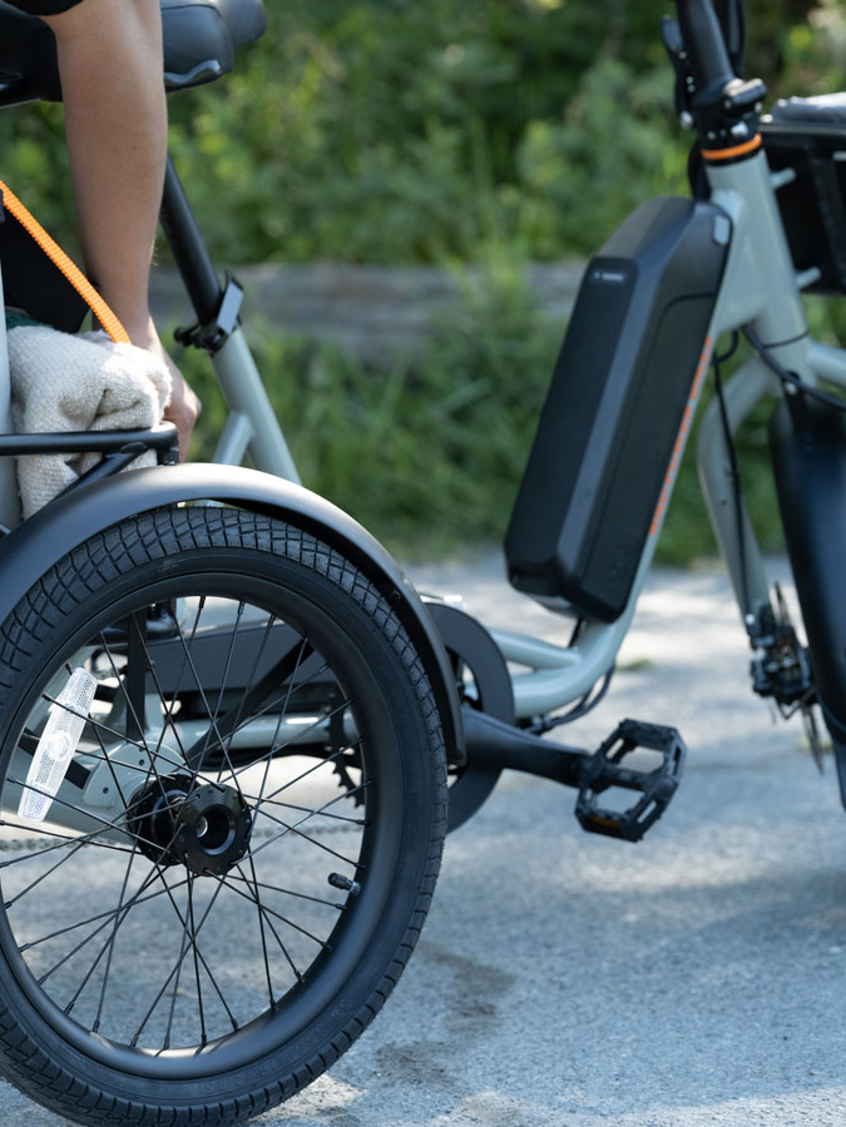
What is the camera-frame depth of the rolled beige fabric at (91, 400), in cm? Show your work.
Opposite edges: (28, 325), (28, 518)
True size across the line of sight ≈ 14.2 cm
Apparent size = 518 - 325 = 193 px
Focal length ≈ 5490 px
Distance = focal length * true size / apparent size = 5490 * 14.2 / 193 = 403.9 cm
